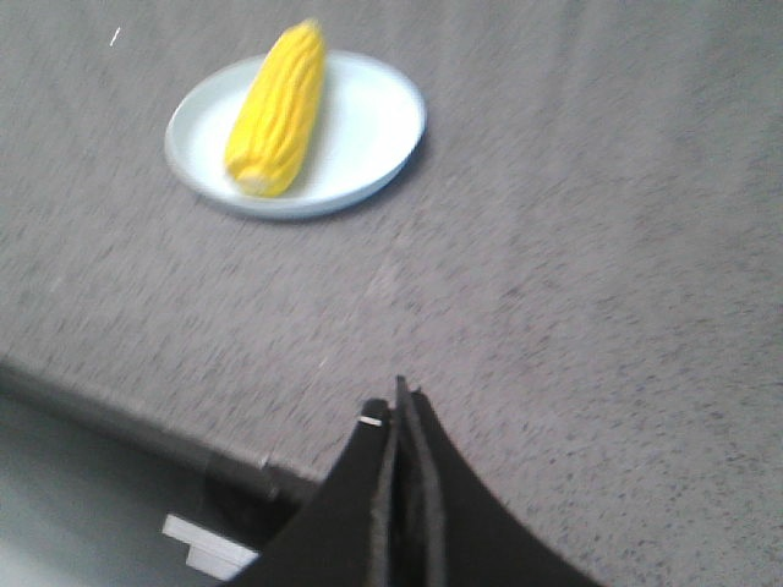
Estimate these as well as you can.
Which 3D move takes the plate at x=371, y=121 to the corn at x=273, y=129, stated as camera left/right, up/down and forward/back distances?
2.5 inches to the left, then 1.0 inches down, then 3.1 inches back

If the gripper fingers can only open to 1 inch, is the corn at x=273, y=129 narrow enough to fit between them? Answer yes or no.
No

